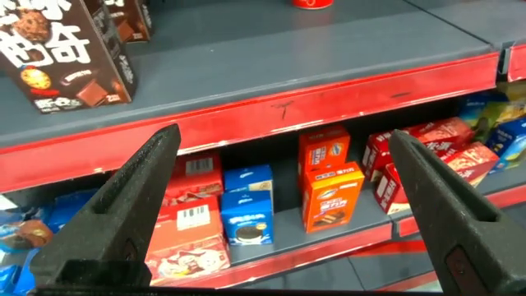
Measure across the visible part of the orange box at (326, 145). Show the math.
Real span ≈ 12.0 cm
Endpoints: (298, 163), (347, 133)
Span in pixels = √((347 − 298)² + (163 − 133)²) = 57 px
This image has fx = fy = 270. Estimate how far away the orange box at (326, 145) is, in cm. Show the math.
Distance from the camera = focal length × real span / span in pixels = 270 × 12.0 / 57 = 56.8 cm
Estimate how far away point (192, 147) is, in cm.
27.1
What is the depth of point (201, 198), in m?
0.494
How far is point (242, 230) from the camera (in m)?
0.530
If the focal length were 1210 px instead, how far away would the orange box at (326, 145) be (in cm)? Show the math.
Distance from the camera = focal length × real span / span in pixels = 1210 × 12.0 / 57 = 254.7 cm
